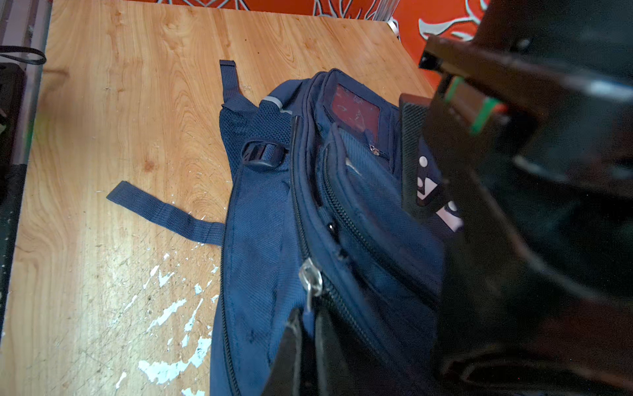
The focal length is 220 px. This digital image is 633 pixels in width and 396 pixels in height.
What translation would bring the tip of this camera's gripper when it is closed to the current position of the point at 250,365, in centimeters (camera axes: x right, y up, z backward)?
(-3.5, -5.1, -4.4)

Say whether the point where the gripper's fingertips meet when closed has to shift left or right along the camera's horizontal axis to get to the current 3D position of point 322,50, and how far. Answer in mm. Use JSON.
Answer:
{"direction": "right", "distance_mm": 31}

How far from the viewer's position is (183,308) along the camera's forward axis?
22.8 centimetres

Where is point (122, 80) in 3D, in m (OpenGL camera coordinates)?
(-0.280, 0.156, -0.332)

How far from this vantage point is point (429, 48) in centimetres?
9.1

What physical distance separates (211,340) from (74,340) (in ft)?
0.398

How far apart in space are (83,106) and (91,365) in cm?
29.5

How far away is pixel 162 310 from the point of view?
0.733 feet

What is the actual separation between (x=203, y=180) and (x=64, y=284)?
0.522ft

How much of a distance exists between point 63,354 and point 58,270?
0.073 meters

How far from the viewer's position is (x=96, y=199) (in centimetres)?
25.3

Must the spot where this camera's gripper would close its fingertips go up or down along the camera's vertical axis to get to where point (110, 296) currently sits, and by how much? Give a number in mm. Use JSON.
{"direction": "down", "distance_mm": 47}

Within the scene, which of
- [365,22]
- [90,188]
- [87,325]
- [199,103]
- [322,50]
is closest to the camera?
[87,325]

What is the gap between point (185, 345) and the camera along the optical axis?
21.6cm

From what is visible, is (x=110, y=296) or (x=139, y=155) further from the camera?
(x=139, y=155)

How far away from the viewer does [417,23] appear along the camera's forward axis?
57.6cm

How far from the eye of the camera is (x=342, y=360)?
65 millimetres

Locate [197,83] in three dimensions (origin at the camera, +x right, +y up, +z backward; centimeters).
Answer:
(-18.3, 16.5, -36.4)

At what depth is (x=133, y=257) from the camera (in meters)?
0.237

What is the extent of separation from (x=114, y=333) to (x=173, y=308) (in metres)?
0.049

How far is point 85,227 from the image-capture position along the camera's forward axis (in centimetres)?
23.9

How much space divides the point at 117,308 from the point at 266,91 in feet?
1.129

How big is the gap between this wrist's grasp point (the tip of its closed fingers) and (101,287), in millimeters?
243

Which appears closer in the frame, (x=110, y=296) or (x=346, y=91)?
(x=110, y=296)

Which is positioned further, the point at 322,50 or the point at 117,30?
the point at 322,50

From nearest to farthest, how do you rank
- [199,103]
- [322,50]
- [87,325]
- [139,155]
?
1. [87,325]
2. [139,155]
3. [199,103]
4. [322,50]

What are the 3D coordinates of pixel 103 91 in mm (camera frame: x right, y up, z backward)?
(-294, 134, -316)
